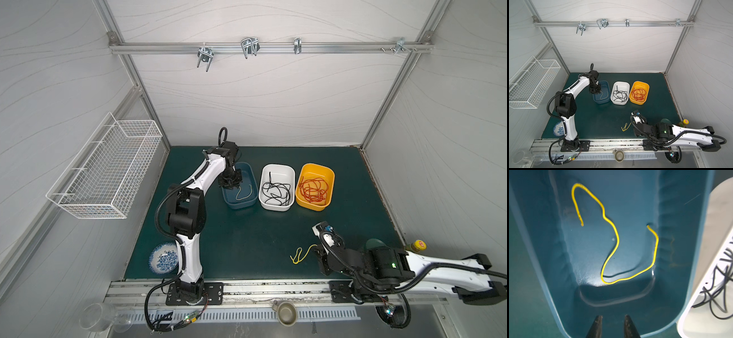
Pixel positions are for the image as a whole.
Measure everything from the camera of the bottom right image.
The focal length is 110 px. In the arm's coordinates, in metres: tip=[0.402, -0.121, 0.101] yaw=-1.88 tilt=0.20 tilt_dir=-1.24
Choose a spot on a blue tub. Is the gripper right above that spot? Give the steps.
Blue tub: at (554, 262)
Spot straight below the gripper: (602, 275)
Gap right in the image ≈ -0.057 m
Gap up in the image ≈ 0.037 m
Image right, in the arm's axes = (cos(yaw), sin(yaw)) = (cos(-1.88), sin(-1.88)) = (-0.304, -0.953)
Image up, in the arm's axes = (-sin(yaw), cos(yaw)) = (0.953, -0.304)
Move = gap right × image right + gap up × image up = -0.057 × (-0.304, -0.953) + 0.037 × (0.953, -0.304) = (0.053, 0.043) m
Goal = tip + move = (0.402, -0.121) + (0.053, 0.043) = (0.455, -0.078) m
Length of the move = √(0.053² + 0.043²) = 0.068 m
Lined up (within 0.02 m)? 0.068 ≥ 0.02, so no
